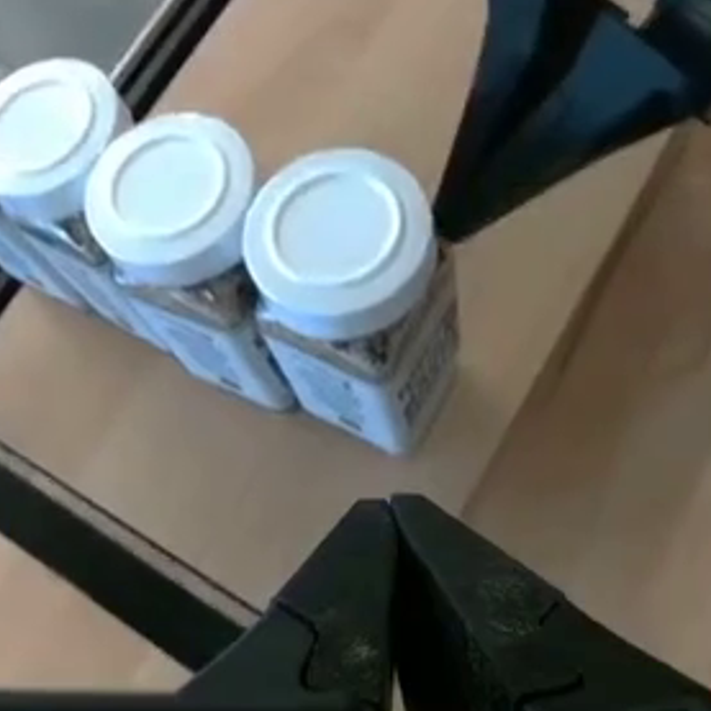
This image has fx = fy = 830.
Suppose something hits the white round lid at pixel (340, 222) on the side next to the white-lidded jar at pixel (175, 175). Does the white round lid move right or left in the image?
=> Right.
Which way should the white-lidded jar slide to reach the farther side edge of the photo, left or right?
=> Right.
